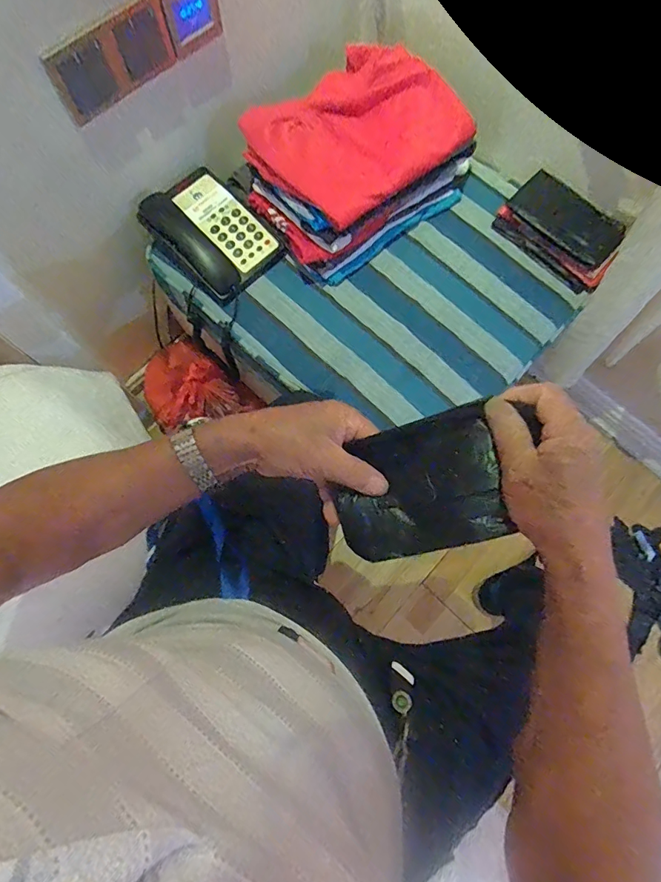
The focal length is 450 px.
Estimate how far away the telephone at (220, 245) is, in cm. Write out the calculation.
Edge pixels: (156, 192), (249, 285)
Actual span parallel to the image plane ≈ 22.3 cm
Span in the image = √((249 - 156)² + (285 - 192)²) = 132 px
Distance = focal length × actual span / span in the image = 450 × 22.3 / 132 = 76.0 cm
